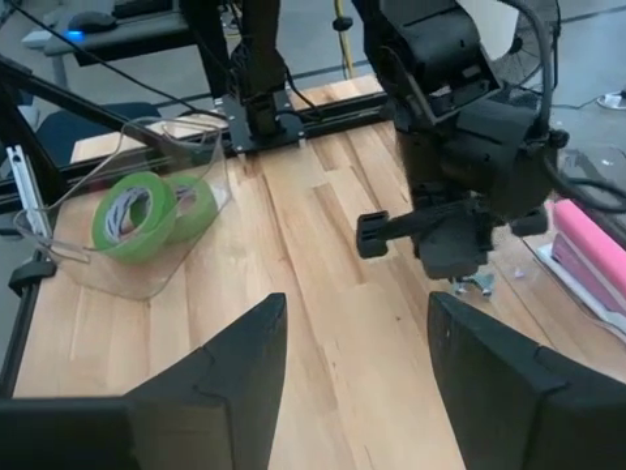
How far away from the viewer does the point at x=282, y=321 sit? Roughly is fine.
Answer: Around 9 centimeters
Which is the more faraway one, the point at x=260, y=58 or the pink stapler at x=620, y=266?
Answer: The point at x=260, y=58
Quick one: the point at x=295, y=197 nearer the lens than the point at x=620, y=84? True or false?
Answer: True
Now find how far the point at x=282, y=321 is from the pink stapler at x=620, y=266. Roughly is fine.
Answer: Around 44 centimeters
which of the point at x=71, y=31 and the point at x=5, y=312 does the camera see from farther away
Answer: The point at x=71, y=31
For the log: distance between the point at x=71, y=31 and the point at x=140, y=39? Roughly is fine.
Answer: Around 20 centimeters
